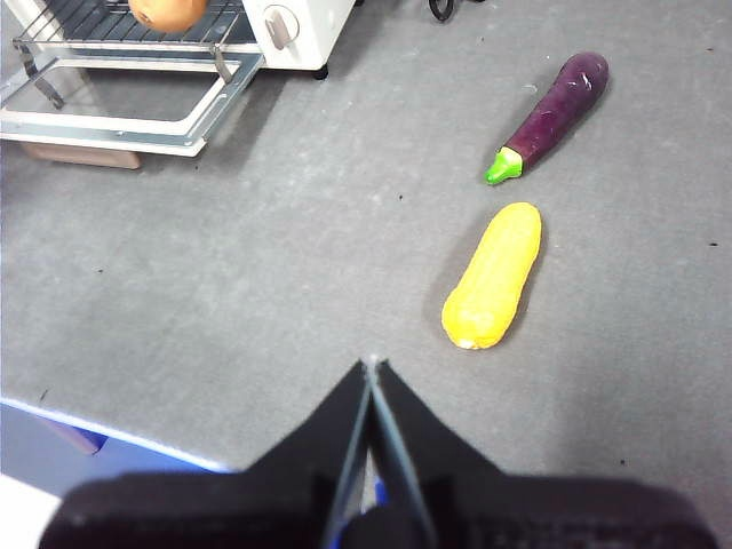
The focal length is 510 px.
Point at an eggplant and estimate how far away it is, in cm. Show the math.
Pixel: (580, 82)
Edge pixels: (533, 110), (565, 134)
Span in pixels = √((565 − 533)² + (134 − 110)²) = 40 px
Real span ≈ 3.5 cm
Depth = focal length × real span / span in pixels = 510 × 3.5 / 40 = 44.6 cm
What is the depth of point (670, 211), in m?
0.41
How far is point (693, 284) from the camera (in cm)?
37.6
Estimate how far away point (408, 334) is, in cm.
38.6
